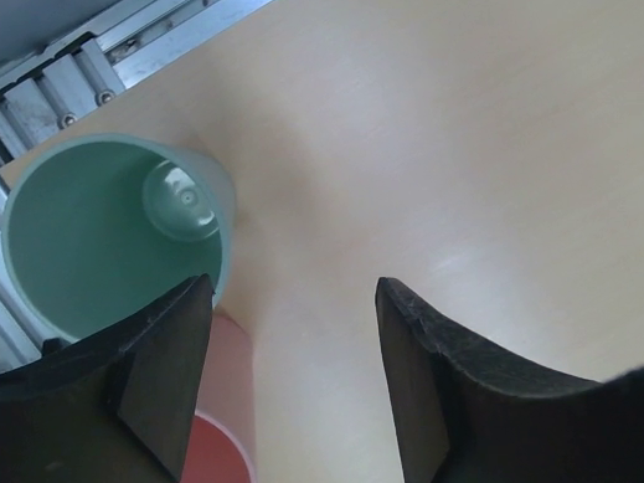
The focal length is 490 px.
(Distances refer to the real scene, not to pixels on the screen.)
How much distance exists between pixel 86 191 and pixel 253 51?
0.130 m

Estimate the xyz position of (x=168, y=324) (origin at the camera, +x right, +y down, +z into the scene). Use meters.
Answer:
(-0.034, 0.018, 0.107)

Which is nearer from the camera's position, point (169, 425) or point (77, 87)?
point (169, 425)

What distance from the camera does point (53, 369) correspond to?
0.079 m

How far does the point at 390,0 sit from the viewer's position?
28.5cm

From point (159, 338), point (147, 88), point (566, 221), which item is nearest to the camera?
point (159, 338)

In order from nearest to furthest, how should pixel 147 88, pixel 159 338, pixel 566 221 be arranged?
1. pixel 159 338
2. pixel 147 88
3. pixel 566 221

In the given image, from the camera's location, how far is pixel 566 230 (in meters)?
0.322

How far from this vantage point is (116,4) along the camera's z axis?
30.0cm

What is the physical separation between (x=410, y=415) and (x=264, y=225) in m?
0.221

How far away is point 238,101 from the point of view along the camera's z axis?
0.294 meters

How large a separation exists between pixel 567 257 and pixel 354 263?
144 mm

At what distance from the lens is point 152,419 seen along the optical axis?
0.319 ft

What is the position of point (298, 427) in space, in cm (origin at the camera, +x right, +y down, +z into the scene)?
(-1.7, 13.3, 34.8)

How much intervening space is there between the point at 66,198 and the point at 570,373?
339 millimetres

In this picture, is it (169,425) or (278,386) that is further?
(278,386)

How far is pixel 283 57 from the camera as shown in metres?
0.290

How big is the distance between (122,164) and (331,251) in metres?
0.138

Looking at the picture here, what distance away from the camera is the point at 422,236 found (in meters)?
0.319

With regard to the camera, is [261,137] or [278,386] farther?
[278,386]

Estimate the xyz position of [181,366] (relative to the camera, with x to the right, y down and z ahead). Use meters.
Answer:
(-0.034, 0.031, 0.118)

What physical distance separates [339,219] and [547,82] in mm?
154

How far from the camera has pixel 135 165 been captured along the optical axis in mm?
281
